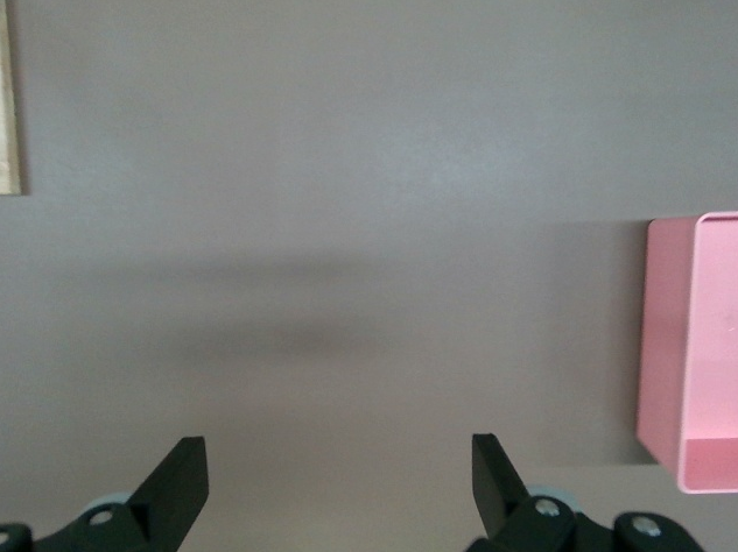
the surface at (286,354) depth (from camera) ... 601 mm
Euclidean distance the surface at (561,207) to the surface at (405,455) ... 390 mm
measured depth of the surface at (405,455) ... 620 mm
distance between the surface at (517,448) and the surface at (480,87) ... 478 mm
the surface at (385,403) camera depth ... 609 mm
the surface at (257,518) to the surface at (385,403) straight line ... 252 mm
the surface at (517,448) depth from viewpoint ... 616 mm
